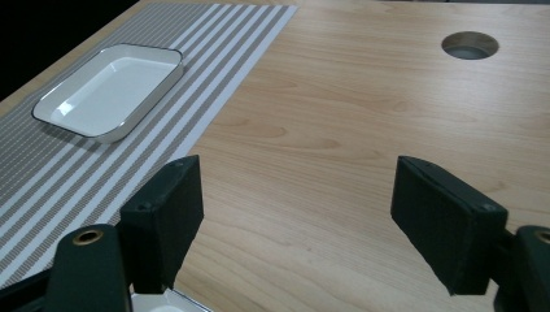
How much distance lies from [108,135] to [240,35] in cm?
21.1

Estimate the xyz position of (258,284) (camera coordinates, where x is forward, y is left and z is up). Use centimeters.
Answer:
(18.3, 1.0, -8.4)

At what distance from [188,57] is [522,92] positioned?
0.357 meters

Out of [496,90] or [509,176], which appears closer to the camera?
[509,176]

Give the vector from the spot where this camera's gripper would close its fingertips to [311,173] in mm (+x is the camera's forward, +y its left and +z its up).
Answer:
(114, -21, -8)

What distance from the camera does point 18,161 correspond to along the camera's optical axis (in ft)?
1.027

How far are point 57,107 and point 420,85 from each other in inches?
16.65

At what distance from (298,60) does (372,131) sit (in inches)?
5.24

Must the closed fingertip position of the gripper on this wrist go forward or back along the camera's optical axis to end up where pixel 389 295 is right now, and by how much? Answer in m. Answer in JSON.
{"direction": "forward", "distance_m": 0.052}

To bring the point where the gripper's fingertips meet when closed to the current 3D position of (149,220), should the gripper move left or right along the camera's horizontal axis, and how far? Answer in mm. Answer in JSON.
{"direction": "left", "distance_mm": 37}

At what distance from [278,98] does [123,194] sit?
6.76 inches

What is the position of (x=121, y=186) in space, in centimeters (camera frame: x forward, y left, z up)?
(25.8, 14.1, -2.8)

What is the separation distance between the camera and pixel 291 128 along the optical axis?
0.854ft

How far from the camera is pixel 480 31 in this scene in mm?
289

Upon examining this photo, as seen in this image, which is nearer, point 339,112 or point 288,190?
point 288,190

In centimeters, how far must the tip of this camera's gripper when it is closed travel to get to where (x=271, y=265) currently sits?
10.2

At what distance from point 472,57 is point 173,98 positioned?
31.7 centimetres

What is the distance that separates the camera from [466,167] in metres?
0.203

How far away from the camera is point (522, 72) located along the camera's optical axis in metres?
0.245

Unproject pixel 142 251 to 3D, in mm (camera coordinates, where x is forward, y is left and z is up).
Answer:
(66, 31, -22)

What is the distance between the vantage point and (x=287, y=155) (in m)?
0.243

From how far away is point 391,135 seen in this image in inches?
9.17

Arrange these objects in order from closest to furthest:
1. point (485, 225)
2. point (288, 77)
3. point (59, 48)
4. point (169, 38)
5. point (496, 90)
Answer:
point (485, 225)
point (496, 90)
point (288, 77)
point (169, 38)
point (59, 48)

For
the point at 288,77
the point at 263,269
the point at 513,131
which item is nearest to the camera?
the point at 263,269

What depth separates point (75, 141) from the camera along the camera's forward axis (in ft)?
1.025

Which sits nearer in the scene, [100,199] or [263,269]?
[263,269]

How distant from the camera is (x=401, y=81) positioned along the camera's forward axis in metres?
0.268
